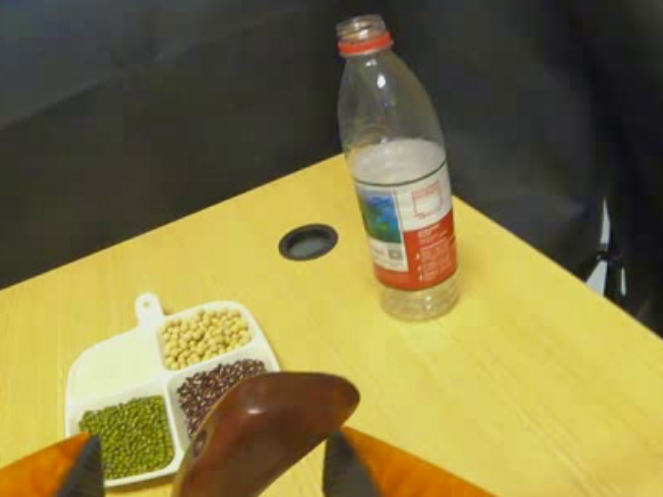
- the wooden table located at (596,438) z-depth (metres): 0.254
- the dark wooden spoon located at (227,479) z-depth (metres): 0.108
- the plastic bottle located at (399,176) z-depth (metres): 0.299
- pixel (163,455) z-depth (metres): 0.296
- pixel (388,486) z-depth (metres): 0.115
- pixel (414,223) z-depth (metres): 0.314
